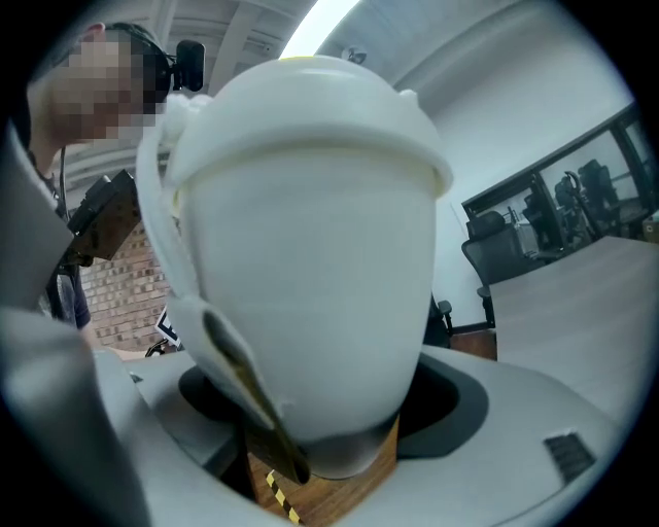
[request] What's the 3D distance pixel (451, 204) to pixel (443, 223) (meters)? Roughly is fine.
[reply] around 0.2 m
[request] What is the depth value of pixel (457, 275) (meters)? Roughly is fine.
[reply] around 1.3 m
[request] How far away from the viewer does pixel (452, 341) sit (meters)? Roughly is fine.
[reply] around 1.3 m
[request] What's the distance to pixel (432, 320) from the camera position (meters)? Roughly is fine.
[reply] around 1.2 m
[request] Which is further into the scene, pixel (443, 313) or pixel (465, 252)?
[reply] pixel (465, 252)
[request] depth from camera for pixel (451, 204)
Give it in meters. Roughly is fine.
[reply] around 1.3 m
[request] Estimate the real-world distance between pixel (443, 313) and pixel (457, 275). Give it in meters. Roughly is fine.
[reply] around 0.8 m
